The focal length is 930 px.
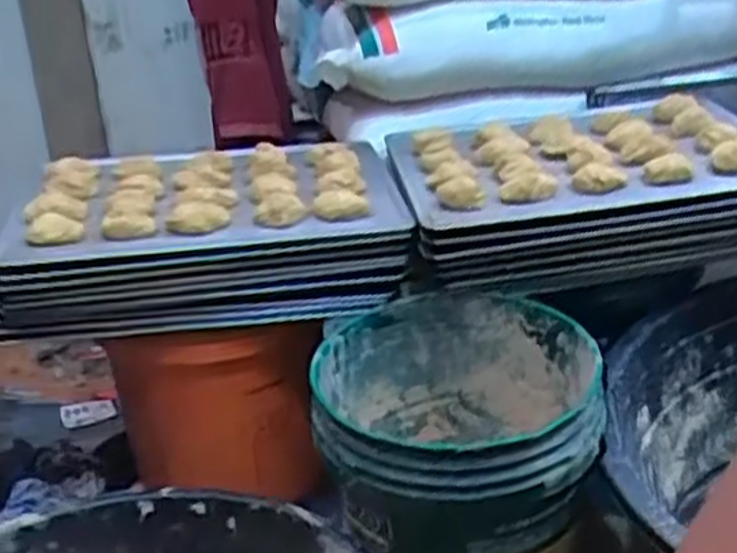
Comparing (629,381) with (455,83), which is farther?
(455,83)

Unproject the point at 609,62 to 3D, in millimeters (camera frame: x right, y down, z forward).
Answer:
(335, -297, 1287)

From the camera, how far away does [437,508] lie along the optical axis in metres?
0.834

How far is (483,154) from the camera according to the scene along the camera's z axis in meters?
1.103

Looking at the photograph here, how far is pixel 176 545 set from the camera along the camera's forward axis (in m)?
1.020

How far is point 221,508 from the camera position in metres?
1.015

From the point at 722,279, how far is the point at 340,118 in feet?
1.770

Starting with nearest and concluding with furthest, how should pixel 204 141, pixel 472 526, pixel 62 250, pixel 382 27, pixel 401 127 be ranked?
pixel 472 526
pixel 62 250
pixel 382 27
pixel 401 127
pixel 204 141

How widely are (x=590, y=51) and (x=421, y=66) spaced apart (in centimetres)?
24.5

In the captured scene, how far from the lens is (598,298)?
1064 millimetres

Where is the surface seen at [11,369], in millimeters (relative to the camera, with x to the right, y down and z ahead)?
(-632, 165, 1670)

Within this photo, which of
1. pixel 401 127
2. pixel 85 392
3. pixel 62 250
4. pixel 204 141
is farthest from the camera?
pixel 204 141

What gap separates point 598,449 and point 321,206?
0.388 meters

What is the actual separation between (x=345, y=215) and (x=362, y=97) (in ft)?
0.913

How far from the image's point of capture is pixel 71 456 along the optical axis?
4.347 ft

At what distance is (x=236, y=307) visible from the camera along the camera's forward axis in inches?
40.50

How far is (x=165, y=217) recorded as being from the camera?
3.368ft

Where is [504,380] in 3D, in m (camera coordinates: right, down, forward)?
(0.158, 0.121, 1.075)

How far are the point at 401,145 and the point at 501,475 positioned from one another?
1.707 feet

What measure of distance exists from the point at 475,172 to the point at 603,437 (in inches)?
13.50

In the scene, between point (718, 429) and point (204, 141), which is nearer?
point (718, 429)

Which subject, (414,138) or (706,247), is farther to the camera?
(414,138)

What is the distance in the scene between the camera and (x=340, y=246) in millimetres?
1006
